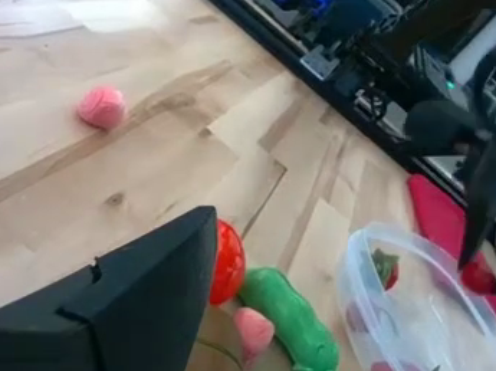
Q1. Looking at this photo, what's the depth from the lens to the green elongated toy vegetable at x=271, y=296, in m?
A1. It's 0.324 meters away.

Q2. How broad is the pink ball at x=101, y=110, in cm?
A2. Something like 3.4 centimeters.

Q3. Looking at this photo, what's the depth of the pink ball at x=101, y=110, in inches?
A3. Approximately 14.3 inches.

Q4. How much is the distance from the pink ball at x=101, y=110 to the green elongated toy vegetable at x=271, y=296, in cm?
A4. Approximately 19.5 centimeters.

